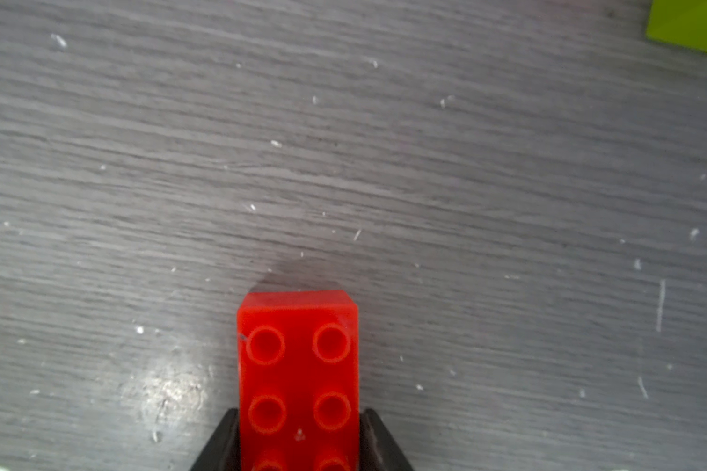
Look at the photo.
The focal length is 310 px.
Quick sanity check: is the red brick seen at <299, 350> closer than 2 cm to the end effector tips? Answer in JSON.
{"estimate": false}
